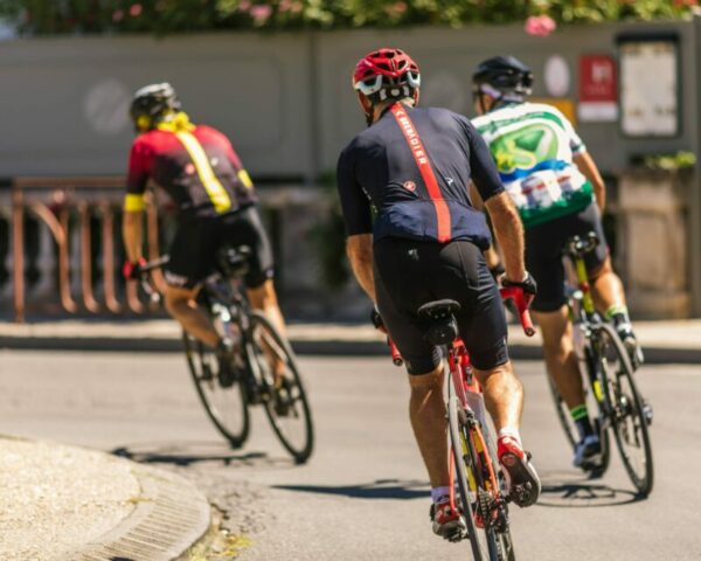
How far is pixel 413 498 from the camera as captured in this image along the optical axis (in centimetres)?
1416

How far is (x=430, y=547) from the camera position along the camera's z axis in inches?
486

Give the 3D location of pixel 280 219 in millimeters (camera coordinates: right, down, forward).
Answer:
(-602, -531, 27493)

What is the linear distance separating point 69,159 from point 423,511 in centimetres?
1680

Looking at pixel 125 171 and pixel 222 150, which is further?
pixel 125 171

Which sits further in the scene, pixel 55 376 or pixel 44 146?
pixel 44 146

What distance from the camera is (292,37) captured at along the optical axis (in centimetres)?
2850

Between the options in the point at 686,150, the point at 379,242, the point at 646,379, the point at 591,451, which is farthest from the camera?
the point at 686,150

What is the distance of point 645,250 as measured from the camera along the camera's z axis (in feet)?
84.2

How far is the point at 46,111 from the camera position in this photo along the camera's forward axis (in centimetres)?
2996

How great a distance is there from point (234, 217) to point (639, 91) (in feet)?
34.9

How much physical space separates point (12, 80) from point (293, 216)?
398 centimetres

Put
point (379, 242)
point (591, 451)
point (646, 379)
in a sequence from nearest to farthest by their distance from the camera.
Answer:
point (379, 242)
point (591, 451)
point (646, 379)

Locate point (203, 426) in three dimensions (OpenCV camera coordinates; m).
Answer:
(-0.85, 0.84, 18.33)

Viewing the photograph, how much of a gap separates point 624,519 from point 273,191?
14.3m

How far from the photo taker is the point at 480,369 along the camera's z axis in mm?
11037

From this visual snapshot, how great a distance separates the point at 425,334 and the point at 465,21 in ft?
57.5

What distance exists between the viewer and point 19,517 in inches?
487

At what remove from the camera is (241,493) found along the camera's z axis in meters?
14.5

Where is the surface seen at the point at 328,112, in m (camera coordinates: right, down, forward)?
(-0.19, -1.51, 28.53)

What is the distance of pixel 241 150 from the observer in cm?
2895

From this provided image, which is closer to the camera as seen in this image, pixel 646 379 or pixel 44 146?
pixel 646 379

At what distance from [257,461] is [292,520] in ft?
9.45
